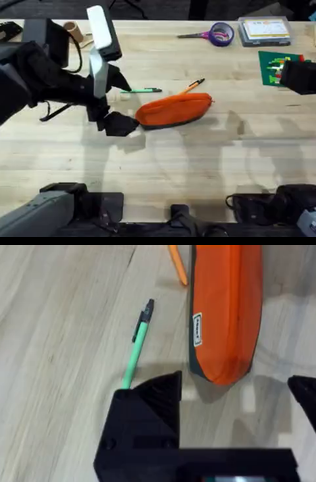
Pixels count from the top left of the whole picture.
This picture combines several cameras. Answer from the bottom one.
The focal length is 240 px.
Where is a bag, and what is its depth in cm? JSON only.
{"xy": [226, 311], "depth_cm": 23.0}
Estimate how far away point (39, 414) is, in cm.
31.3
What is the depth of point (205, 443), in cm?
30.5
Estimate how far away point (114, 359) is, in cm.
32.0
